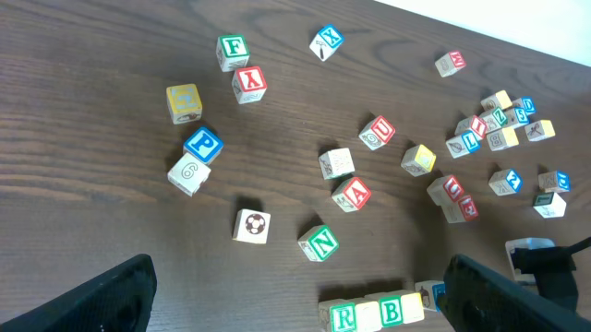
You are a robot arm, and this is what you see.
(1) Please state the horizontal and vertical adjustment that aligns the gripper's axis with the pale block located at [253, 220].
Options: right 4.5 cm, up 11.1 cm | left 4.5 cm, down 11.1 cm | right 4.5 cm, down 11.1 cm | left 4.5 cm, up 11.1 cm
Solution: left 4.5 cm, down 11.1 cm
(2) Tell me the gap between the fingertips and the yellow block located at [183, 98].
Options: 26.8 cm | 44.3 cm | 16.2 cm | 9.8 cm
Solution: 26.8 cm
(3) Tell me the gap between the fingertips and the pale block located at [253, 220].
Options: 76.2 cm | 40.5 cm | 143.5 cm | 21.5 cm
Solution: 21.5 cm
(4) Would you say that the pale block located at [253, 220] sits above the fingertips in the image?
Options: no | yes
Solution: yes
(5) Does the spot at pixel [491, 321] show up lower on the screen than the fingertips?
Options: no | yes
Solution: yes
